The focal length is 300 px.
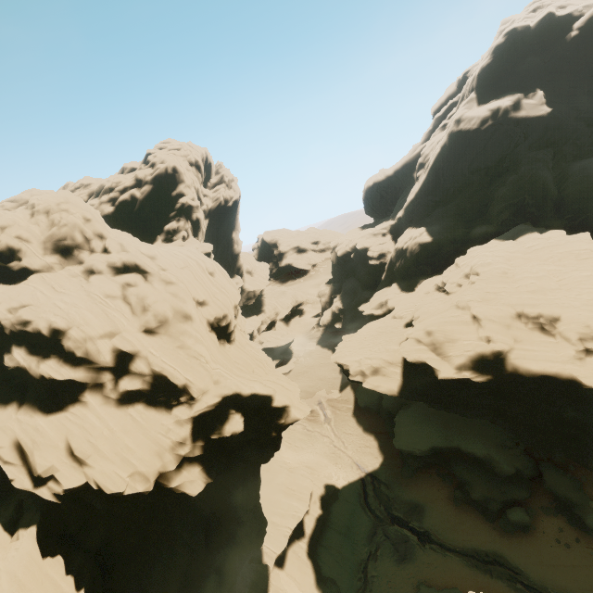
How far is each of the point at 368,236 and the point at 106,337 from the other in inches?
2091

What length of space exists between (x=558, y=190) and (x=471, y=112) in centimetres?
1909

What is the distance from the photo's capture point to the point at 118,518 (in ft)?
71.7

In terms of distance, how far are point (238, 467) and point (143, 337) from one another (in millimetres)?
14348

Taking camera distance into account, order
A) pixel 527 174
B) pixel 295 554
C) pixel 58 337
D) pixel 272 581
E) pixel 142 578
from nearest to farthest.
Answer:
pixel 142 578 → pixel 58 337 → pixel 272 581 → pixel 295 554 → pixel 527 174

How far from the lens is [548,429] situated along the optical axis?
2456 centimetres

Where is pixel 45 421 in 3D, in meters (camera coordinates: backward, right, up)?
(-22.48, -19.01, -9.45)

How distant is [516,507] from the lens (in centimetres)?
2781

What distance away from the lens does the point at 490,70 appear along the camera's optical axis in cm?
5184

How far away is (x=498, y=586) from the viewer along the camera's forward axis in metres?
24.9

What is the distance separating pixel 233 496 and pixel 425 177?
5880 centimetres

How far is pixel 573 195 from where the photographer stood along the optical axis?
4162 centimetres

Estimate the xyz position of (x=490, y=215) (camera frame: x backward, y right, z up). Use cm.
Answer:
(-4747, 3108, 1298)

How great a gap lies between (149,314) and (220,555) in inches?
850

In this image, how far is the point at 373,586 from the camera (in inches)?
1139

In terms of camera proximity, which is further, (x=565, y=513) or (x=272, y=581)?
(x=272, y=581)

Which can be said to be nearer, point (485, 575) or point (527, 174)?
point (485, 575)

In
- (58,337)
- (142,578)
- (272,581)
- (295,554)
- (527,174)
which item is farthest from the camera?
(527,174)

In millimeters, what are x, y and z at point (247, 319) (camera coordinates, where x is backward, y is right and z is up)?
(-72812, -11946, -5575)

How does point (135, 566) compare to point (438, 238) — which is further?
point (438, 238)

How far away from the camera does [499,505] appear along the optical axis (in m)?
29.0

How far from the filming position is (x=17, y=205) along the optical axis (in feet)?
196

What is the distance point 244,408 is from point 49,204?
33.5 m
